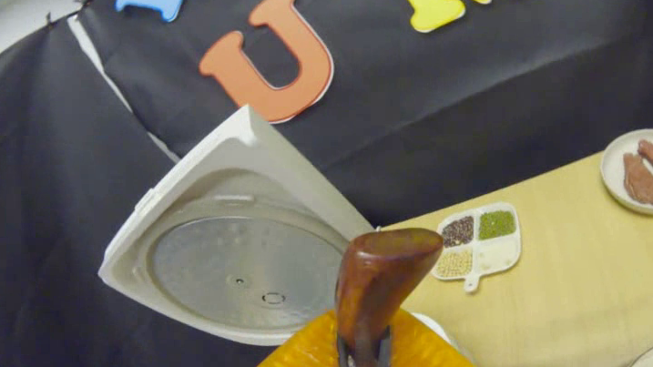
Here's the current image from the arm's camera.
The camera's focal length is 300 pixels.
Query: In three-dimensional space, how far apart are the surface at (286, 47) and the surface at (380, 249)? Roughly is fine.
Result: roughly 58 cm
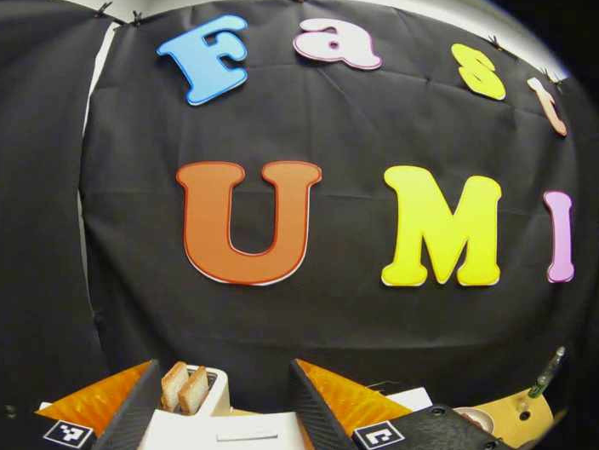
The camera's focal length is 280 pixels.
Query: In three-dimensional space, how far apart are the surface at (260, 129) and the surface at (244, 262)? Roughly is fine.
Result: roughly 33 cm
